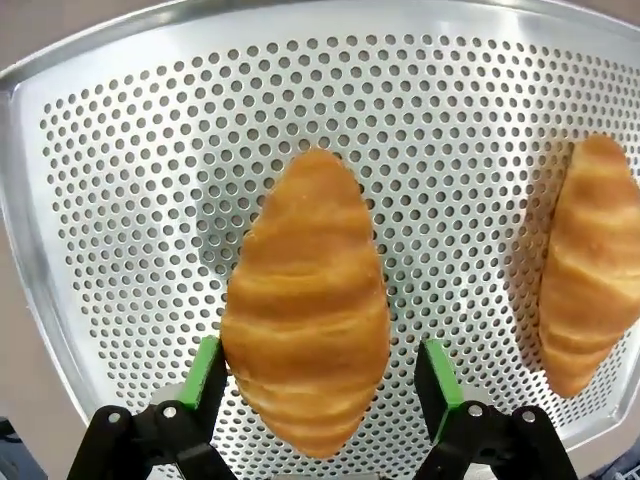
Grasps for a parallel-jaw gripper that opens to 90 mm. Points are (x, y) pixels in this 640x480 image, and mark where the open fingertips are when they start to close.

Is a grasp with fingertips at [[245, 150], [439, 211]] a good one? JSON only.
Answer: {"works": false, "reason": "slips"}

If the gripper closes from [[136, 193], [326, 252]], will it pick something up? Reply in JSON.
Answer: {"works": false, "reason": "finger_hits_object"}

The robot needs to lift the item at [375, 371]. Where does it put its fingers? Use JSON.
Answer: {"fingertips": [[203, 333], [406, 313]]}

